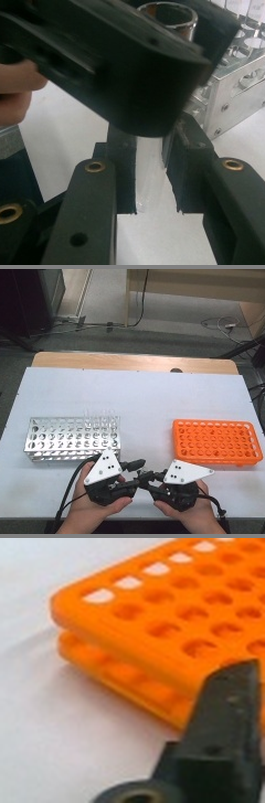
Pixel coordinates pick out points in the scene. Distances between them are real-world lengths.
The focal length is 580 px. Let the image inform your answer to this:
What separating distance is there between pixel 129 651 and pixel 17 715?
2.74 inches

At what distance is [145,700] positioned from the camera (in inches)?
11.72

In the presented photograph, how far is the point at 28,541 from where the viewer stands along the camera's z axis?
463 mm

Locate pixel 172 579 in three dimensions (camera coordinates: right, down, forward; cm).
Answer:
(2.3, -5.0, 33.1)

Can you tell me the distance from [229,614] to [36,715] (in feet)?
0.361

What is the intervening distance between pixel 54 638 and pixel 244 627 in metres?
0.124

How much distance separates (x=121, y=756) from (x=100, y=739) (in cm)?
1.5

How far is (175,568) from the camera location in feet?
1.119

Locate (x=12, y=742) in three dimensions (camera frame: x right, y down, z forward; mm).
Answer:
(-55, 35, 298)

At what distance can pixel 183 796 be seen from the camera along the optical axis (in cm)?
7.6

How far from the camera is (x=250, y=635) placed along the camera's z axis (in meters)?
0.288

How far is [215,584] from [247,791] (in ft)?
0.861

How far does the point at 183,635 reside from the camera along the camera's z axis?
11.32 inches

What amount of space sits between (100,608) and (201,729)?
0.224 m

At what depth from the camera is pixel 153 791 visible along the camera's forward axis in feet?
0.250

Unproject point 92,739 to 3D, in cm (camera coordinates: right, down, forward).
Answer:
(-1.8, 3.5, 30.0)

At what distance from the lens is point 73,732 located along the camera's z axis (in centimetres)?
30.3

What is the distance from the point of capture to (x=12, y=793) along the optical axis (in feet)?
0.895
